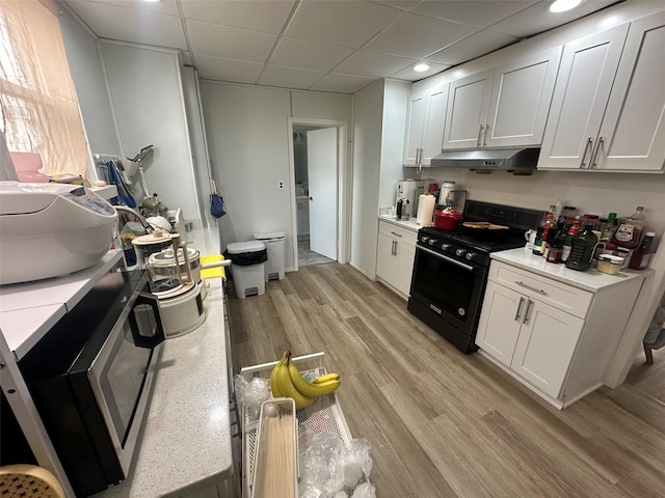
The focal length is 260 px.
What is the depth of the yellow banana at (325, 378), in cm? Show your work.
Edges: (312, 382), (339, 377)
Actual size ≈ 14.3 cm
Apparent size = √((339 − 312)² + (382 − 377)²) = 27 px
Depth = focal length × actual size / apparent size = 260 × 14.3 / 27 = 137.7 cm
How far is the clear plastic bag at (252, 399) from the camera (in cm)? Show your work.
Edges: (252, 377), (252, 419)
Actual size ≈ 20.6 cm
Apparent size = 419 − 377 = 42 px
Depth = focal length × actual size / apparent size = 260 × 20.6 / 42 = 127.5 cm
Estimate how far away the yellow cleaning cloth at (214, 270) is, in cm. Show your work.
Edges: (200, 271), (225, 271)
Actual size ≈ 16.1 cm
Apparent size = 225 − 200 = 25 px
Depth = focal length × actual size / apparent size = 260 × 16.1 / 25 = 167.4 cm
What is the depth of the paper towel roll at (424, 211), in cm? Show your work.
Edges: (427, 191), (422, 226)
Actual size ≈ 35.0 cm
Apparent size = √((427 − 422)² + (226 − 191)²) = 35 px
Depth = focal length × actual size / apparent size = 260 × 35.0 / 35 = 260.0 cm
